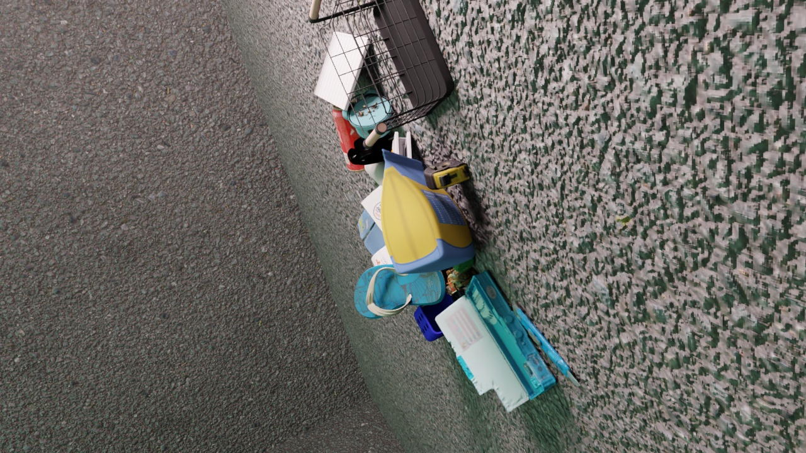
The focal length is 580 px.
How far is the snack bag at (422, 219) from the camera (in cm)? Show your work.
Opposite edges: (415, 159), (415, 273)
Actual size ≈ 19.6 cm
Apparent size = 273 − 159 = 114 px
Distance from the camera = focal length × actual size ÷ apparent size = 580 × 19.6 ÷ 114 = 99.7 cm
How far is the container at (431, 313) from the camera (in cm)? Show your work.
Opposite edges: (414, 319), (453, 301)
Actual size ≈ 9.6 cm
Apparent size = √((453 − 414)² + (319 − 301)²) = 43 px
Distance from the camera = focal length × actual size ÷ apparent size = 580 × 9.6 ÷ 43 = 129.5 cm
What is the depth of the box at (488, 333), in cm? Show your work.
Opposite edges: (472, 277), (542, 393)
Actual size ≈ 24.5 cm
Apparent size = √((542 − 472)² + (393 − 277)²) = 135 px
Distance from the camera = focal length × actual size ÷ apparent size = 580 × 24.5 ÷ 135 = 105.3 cm
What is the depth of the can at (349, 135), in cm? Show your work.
Opposite edges: (337, 107), (356, 171)
Actual size ≈ 15.8 cm
Apparent size = √((356 − 337)² + (171 − 107)²) = 67 px
Distance from the camera = focal length × actual size ÷ apparent size = 580 × 15.8 ÷ 67 = 136.8 cm
